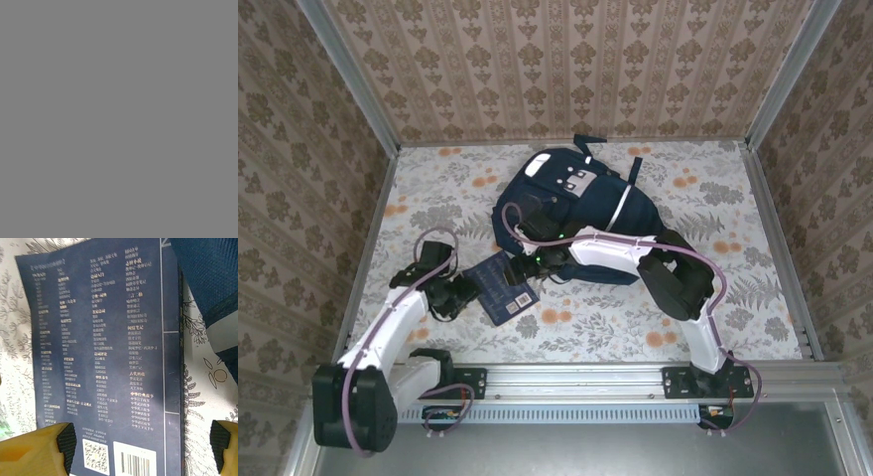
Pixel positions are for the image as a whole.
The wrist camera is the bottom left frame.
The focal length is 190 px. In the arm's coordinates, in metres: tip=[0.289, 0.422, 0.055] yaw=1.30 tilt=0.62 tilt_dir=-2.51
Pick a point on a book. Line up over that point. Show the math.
Book: pixel (104, 337)
Where the gripper would land: (167, 410)
Error right in the image ≈ -0.044 m
Error up in the image ≈ 0.046 m
Image right, in the arm's axes = (cos(yaw), sin(yaw)) = (cos(1.30), sin(1.30)) = (0.267, 0.964)
Image up, in the arm's axes = (-sin(yaw), cos(yaw)) = (-0.964, 0.267)
Move = error right × image right + error up × image up = -0.044 × (0.267, 0.964) + 0.046 × (-0.964, 0.267) = (-0.056, -0.030) m
Goal = tip + move = (0.289, 0.422) + (-0.056, -0.030) = (0.233, 0.392) m
Length of the move = √((-0.056)² + (-0.030)²) = 0.064 m
Lined up to begin with (within 0.02 m)? 0.064 ≥ 0.02, so no
